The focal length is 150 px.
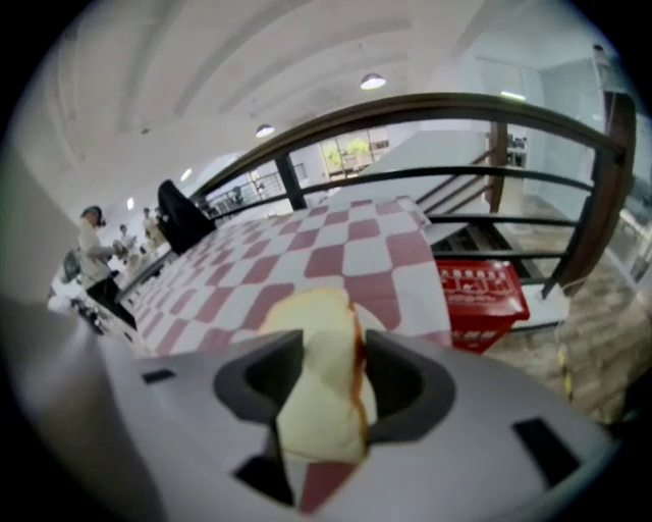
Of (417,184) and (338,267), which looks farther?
(417,184)

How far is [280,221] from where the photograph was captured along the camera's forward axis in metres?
0.494

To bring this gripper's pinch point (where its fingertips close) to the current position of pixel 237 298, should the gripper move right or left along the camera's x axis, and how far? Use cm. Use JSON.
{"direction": "left", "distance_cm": 14.6}

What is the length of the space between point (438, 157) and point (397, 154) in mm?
455

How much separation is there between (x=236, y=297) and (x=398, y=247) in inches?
10.87

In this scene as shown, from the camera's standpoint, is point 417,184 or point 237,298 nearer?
point 237,298

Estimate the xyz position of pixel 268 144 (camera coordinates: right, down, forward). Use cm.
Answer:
(-23.5, -43.7, 49.0)

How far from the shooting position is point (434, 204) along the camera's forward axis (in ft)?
5.145

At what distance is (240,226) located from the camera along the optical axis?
0.612 meters

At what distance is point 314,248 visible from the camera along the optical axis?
0.289 m

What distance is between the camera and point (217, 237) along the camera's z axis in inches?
24.35

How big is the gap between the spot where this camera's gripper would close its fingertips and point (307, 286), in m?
0.106

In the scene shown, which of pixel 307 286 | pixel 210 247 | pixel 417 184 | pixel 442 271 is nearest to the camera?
pixel 307 286

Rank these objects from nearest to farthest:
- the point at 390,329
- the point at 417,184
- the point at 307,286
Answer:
the point at 390,329 < the point at 307,286 < the point at 417,184

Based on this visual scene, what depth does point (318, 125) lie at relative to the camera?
15.85 inches

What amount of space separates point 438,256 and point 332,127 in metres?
0.625

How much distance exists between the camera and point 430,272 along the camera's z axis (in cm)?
16.9

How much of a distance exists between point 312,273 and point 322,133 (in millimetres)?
469

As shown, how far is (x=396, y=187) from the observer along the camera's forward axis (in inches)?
65.24

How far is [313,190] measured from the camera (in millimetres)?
584

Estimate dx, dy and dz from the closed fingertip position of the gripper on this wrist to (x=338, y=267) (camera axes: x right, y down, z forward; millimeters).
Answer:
(21, -37, 118)

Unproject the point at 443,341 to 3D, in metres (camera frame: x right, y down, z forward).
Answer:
(0.106, 0.078, 0.112)

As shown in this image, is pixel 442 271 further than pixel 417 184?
No

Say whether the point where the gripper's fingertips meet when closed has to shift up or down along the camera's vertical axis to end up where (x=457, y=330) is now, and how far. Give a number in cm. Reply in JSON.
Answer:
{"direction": "down", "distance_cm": 15.3}

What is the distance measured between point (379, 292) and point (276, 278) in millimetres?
164

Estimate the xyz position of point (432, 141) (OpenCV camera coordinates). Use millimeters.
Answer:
(1099, -1233, 1206)

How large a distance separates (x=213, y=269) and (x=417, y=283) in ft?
1.487
